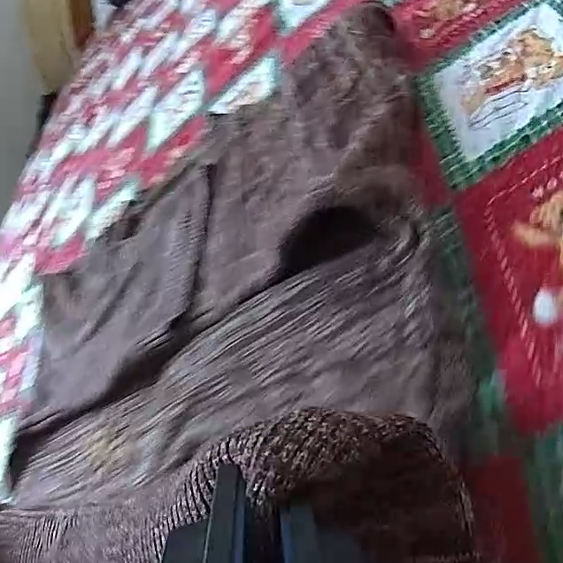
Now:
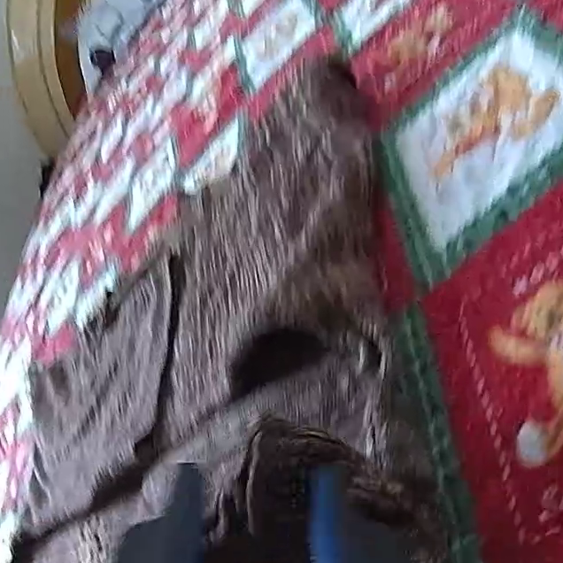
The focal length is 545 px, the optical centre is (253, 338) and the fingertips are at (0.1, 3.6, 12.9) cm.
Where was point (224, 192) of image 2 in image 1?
[264, 112]
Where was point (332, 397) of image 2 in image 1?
[371, 276]
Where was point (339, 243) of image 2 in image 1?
[387, 151]
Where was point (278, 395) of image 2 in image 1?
[319, 275]
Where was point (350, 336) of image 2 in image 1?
[396, 219]
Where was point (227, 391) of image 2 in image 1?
[267, 276]
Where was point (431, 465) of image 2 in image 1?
[461, 323]
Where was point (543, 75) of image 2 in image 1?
out of view
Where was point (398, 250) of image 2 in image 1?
[433, 161]
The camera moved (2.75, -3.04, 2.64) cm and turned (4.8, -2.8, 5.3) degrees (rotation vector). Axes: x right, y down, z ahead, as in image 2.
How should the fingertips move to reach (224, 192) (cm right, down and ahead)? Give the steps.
Same point in image 1: (264, 112)
Lens distortion: noticeable, but triangulation still works here
Without the rotation = (264, 112) rotated by (-4.8, 2.8, -5.3) degrees = (272, 162)
Disparity in x = 272 - 224 = 48 px
Pixels from centre = 272 - 253 = 19 px
Depth = (focal length · move right - pixels from centre · move ahead) / disparity = (545 · 2.75 - 19 · 2.64) / 48 = (1498.75 - 50.16) / 48 = 1448.59 / 48 = 30.2 cm
Right of the camera ≈ -1.6 cm
Down from the camera ≈ -8.3 cm
Offset = (right, down, depth) - fingertips = (-1.6, -8.3, 30.2) - (0.1, 3.6, 12.9) = (-1.7, -11.9, 17.3) cm
Between the fingers? no
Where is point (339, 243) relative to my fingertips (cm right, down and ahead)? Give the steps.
Same point in image 1: (387, 151)
Lens distortion: too large to triangulate
Depth by eye ≈ 17.7 cm
Right of the camera = (x - centre x) · depth / focal length = (339 - 253) · 17.7 / 545 = 2.8 cm
Down from the camera = (y - centre y) · depth / focal length = (243 - 338) · 17.7 / 545 = -3.1 cm
Offset = (right, down, depth) - fingertips = (2.8, -3.1, 17.7) - (0.1, 3.6, 12.9) = (2.7, -6.7, 4.8) cm
Between the fingers? no
